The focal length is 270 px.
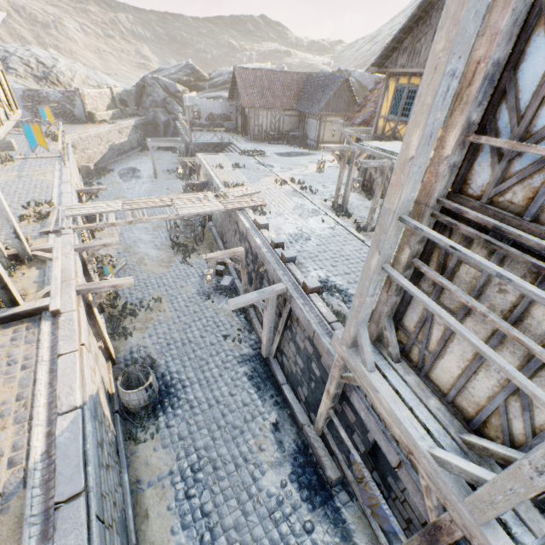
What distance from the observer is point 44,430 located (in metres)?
4.71

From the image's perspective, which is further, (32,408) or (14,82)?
(14,82)

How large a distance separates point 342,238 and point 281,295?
4080 mm

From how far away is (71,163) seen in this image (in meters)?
17.5

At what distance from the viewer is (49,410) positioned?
16.4ft

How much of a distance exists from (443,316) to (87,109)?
38.9 m

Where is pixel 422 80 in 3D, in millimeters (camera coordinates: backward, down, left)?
(-3008, -2120, -1659)

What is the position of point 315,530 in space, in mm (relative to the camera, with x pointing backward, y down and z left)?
(-5852, 5550, -923)

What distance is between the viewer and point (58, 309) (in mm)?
6766

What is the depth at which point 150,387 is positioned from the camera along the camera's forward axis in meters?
8.92

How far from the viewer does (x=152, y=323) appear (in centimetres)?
1124

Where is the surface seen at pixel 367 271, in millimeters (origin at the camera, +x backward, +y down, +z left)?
(-4387, -21, -1528)

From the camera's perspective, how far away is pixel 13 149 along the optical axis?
5.25 m

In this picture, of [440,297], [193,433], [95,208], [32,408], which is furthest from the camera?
[95,208]

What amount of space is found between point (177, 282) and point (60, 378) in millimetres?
8338

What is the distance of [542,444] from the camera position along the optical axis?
8.21 ft

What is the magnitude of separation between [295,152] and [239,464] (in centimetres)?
2405

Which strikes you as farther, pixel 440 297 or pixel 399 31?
pixel 399 31

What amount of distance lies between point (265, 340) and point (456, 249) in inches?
280

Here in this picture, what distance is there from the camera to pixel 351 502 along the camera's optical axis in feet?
20.6

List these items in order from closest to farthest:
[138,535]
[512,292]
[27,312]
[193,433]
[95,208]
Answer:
[512,292]
[138,535]
[27,312]
[193,433]
[95,208]

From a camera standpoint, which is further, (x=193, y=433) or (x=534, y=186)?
(x=193, y=433)

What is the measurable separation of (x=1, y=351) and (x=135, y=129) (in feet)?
116
